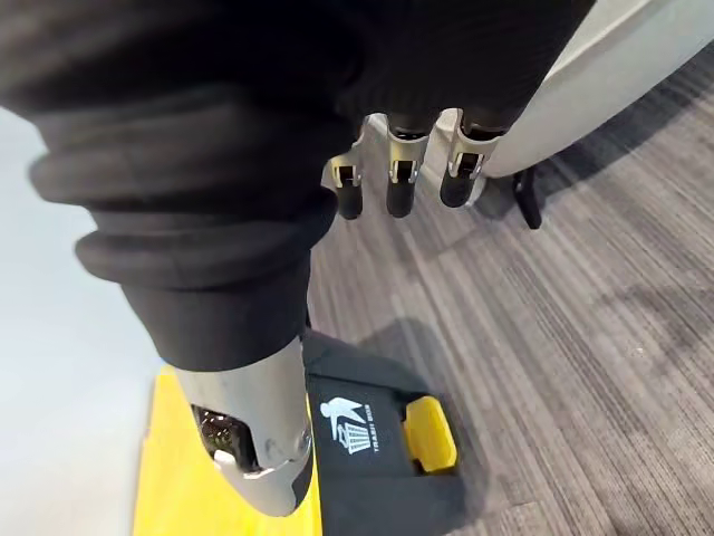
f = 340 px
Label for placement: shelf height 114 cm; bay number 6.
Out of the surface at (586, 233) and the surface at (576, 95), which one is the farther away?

From the camera's viewpoint, the farther of the surface at (586, 233) and the surface at (576, 95) is the surface at (586, 233).

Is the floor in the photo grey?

Yes, it is grey.

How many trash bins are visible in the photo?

There is one trash bin visible.

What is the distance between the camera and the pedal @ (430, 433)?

The photo places the pedal @ (430, 433) at a depth of 580 mm.

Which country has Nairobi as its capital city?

Nairobi is the capital city of Kenya.

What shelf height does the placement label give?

114 cm.

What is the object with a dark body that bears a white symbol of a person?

A trash bin.

